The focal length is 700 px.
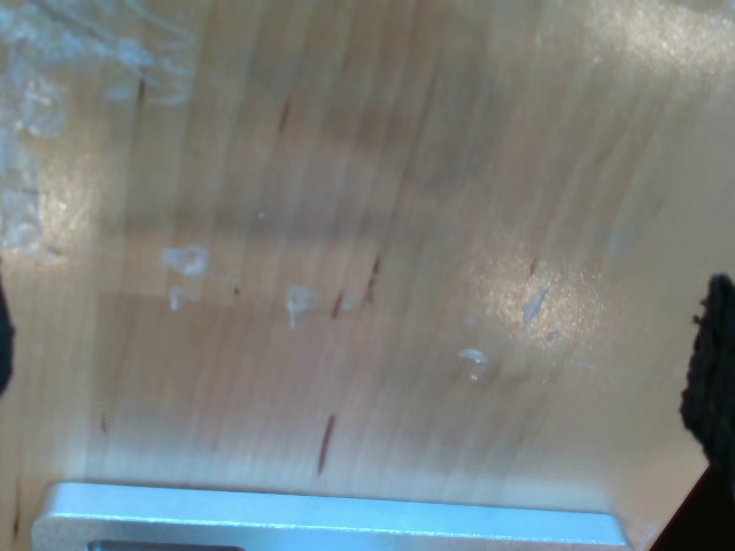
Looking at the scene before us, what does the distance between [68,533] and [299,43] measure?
10.6 centimetres

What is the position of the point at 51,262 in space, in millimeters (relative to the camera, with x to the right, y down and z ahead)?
(-54, -2, 116)

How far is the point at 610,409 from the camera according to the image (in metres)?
0.15

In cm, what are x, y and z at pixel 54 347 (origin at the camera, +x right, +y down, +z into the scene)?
(-5.7, 1.3, 12.5)

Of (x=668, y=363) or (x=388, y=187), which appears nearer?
(x=388, y=187)

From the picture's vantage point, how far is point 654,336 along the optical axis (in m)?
0.14

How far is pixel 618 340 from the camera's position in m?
0.14

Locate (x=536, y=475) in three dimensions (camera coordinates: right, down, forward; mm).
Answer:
(36, 46, 159)

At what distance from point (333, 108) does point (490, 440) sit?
0.08 metres

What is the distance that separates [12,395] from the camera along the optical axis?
0.13 m

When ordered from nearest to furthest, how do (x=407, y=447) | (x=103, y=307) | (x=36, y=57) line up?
(x=36, y=57), (x=103, y=307), (x=407, y=447)

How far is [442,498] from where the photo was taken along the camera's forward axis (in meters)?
0.16

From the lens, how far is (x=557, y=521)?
6.48 inches

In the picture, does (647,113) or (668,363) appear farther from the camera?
(668,363)

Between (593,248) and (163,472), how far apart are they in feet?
0.32

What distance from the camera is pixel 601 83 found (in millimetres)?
112

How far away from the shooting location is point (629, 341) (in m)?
0.14

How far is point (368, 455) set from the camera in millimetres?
149

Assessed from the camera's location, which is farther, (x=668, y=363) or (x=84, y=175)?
(x=668, y=363)

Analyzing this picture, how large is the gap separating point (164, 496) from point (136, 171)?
7.2 centimetres

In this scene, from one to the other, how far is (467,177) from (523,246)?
1.8 cm

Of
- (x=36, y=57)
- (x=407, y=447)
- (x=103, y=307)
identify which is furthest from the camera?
(x=407, y=447)

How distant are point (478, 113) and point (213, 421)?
0.256 ft
